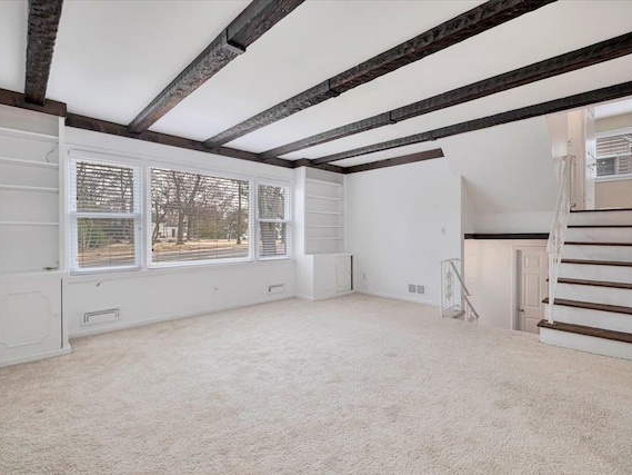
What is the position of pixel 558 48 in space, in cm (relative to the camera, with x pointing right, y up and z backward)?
(174, 136, -239)

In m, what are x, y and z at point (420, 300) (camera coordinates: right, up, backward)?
(1.72, -1.04, -5.54)

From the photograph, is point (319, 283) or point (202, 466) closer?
point (202, 466)

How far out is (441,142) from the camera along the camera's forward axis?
4.68 meters

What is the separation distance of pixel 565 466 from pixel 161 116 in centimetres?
424

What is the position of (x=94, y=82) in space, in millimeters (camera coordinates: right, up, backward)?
(-1980, 1385, -3104)

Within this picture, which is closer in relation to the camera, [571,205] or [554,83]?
[554,83]

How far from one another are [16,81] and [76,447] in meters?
3.16

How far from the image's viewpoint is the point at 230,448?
73.6 inches

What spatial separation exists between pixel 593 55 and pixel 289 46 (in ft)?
7.12

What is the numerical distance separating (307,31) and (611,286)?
3760 millimetres

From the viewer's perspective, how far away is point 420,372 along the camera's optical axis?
9.24 feet

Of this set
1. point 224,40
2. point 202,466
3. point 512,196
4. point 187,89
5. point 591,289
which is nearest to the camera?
point 202,466

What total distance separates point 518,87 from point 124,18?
311 cm

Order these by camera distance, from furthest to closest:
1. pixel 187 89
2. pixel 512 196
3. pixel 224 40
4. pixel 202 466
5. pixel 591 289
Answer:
pixel 512 196 → pixel 591 289 → pixel 187 89 → pixel 224 40 → pixel 202 466

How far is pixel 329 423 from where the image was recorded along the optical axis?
2.09 metres

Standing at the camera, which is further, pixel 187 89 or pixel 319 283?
pixel 319 283

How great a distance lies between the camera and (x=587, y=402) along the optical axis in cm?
225

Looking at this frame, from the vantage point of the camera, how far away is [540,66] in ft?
8.47

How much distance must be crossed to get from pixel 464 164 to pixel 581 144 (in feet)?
8.59

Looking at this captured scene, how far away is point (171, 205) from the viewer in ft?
15.3

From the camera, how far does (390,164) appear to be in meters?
5.93

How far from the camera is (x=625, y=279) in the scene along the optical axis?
3438 mm
